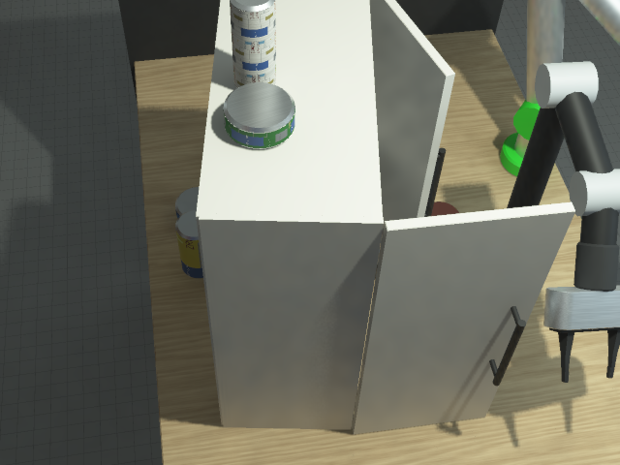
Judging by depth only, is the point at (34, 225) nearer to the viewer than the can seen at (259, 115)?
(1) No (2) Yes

1

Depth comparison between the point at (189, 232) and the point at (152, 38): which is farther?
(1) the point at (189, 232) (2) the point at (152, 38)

2

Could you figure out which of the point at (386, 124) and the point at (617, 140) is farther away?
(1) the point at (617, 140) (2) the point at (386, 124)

1

